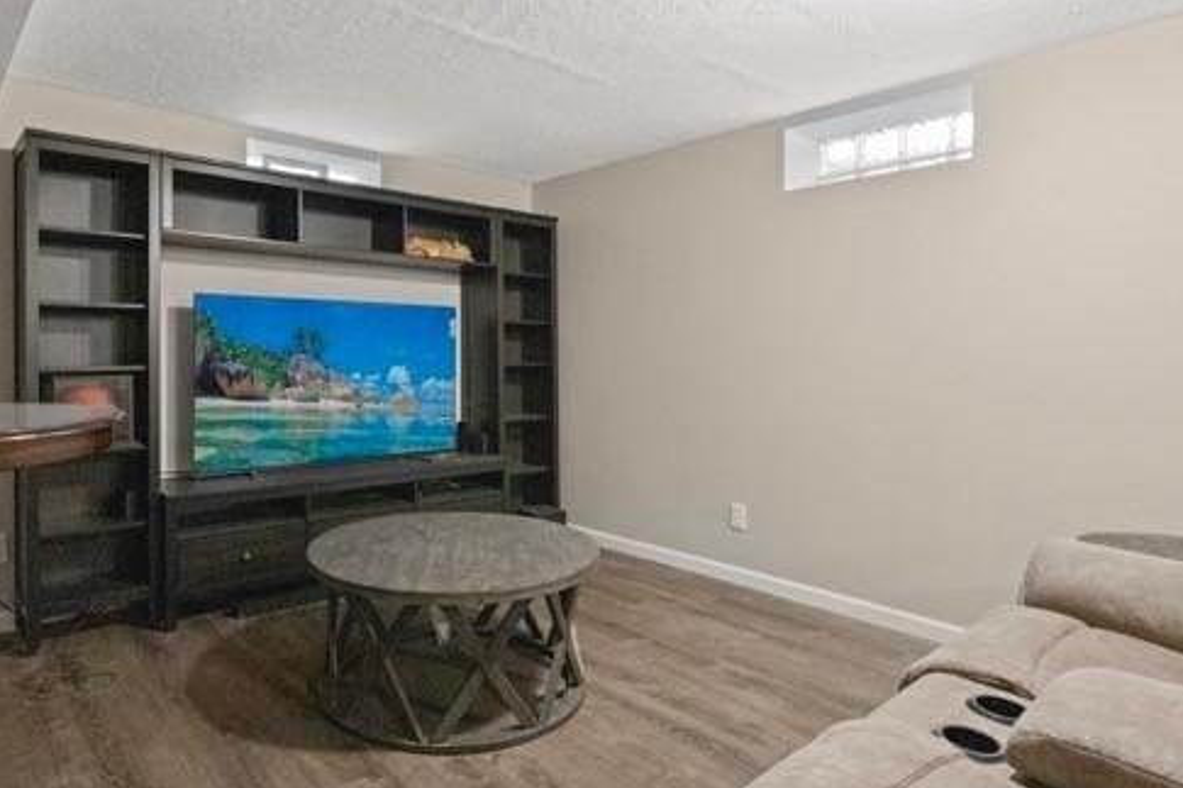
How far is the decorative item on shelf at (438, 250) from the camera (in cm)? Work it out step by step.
Edges: (404, 245), (473, 252)
Real size ≈ 37.3 cm
Size in pixels = √((473 − 404)² + (252 − 245)²) = 69 px
Focal length ≈ 720 px
Depth = focal length × real size ÷ size in pixels = 720 × 37.3 ÷ 69 = 389.2 cm
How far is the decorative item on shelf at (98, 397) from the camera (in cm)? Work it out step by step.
Edges: (43, 397), (135, 397)
Real size ≈ 37.5 cm
Size in pixels = 135 − 43 = 92 px
Depth = focal length × real size ÷ size in pixels = 720 × 37.5 ÷ 92 = 293.5 cm
